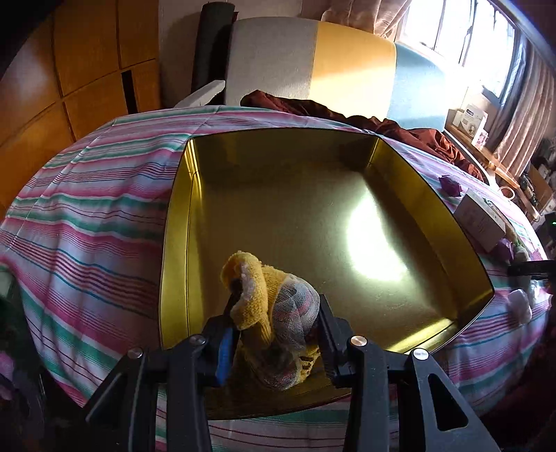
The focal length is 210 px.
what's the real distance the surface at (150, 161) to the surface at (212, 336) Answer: 0.305 m
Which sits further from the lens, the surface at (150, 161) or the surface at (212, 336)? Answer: the surface at (150, 161)
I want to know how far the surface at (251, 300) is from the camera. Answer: 0.089 m
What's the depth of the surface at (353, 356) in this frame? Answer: 0.069 m
